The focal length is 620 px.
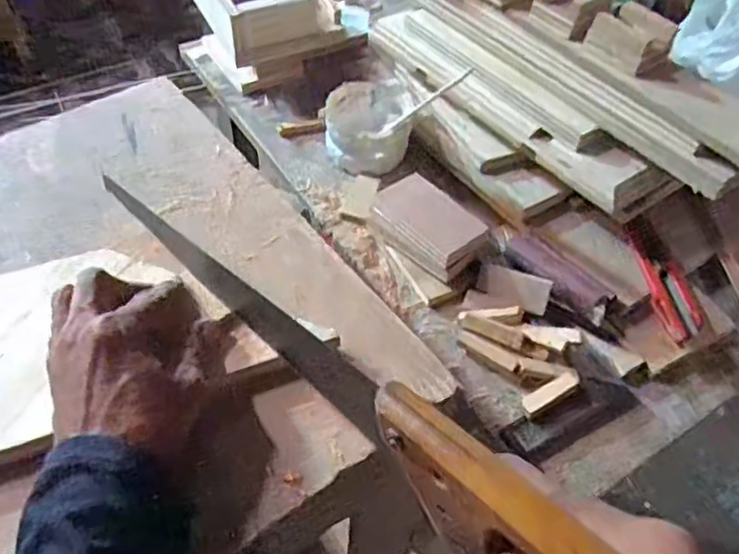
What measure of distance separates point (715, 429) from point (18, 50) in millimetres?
2335

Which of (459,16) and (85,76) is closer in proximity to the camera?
(459,16)

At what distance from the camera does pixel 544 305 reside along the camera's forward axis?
1.711 ft

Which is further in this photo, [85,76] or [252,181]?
[85,76]

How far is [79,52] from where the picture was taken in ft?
7.030

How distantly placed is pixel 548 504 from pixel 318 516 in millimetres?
987

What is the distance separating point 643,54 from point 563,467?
33.0 cm

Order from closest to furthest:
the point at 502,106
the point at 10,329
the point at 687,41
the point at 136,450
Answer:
the point at 136,450 < the point at 10,329 < the point at 502,106 < the point at 687,41

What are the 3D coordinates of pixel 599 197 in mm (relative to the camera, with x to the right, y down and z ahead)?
(191, -66, 520)

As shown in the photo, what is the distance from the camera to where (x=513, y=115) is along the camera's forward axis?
57.1 centimetres

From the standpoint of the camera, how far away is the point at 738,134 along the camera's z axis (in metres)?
0.476

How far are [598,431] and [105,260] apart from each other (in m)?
0.391

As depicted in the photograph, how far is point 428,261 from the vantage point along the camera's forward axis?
1.763 feet

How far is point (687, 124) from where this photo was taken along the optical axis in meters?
0.481

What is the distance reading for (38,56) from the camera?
2.085 m

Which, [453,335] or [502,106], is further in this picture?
[502,106]

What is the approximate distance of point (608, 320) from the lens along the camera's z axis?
52.4 centimetres

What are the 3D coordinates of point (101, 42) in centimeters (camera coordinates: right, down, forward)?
(-94.4, -82.7, 216.5)

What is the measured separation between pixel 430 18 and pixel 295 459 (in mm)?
475

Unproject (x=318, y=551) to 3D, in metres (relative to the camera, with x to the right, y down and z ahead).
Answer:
(-0.094, 0.507, 1.142)

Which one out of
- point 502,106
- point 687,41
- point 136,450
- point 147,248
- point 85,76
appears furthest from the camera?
point 85,76

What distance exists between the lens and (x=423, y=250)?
0.537m

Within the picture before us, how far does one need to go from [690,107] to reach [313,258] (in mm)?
318
